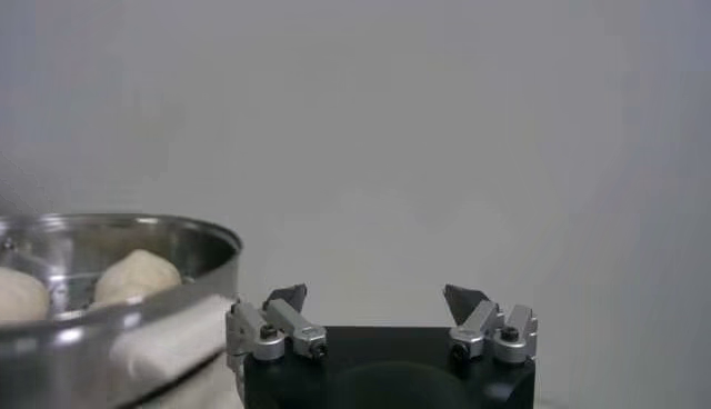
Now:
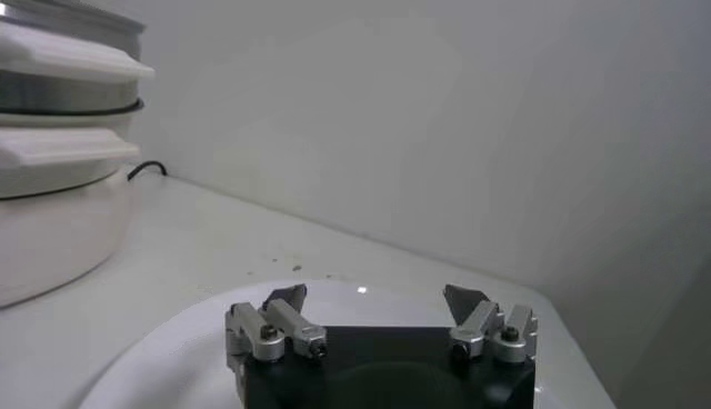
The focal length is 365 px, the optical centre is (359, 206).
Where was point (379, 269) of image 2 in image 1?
out of view
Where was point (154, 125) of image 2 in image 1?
[246, 281]
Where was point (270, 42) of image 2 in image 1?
[346, 197]
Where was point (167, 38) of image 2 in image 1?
[252, 203]
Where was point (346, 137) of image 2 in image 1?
[433, 282]
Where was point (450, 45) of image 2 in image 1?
[533, 182]
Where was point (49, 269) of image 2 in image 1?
out of view
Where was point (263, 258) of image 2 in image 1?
out of view
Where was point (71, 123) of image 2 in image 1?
[189, 386]
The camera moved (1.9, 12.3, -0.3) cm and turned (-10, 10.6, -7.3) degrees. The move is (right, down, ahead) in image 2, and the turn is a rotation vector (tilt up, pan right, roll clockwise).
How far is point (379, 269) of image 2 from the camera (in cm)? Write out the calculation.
Match in image 1: out of view, so can't triangulate
Depth ≈ 48.9 cm
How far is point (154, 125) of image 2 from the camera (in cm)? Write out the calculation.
Match in image 1: (246, 281)
Lens distortion: small
With the camera's turn undone = (246, 281) rotated by (10, -10.6, 7.3) degrees = (164, 199)
Shift in y = 199 − 125 = 74 px
Pixels from centre = 199 − 206 = -7 px
Depth = (focal length × move down − pixels from centre × move ahead) / shift = (365 × 12.3 − (-7) × (-0.3)) / 74 = (4489.5 − 2.1) / 74 = 4487.4 / 74 = 60.6 cm
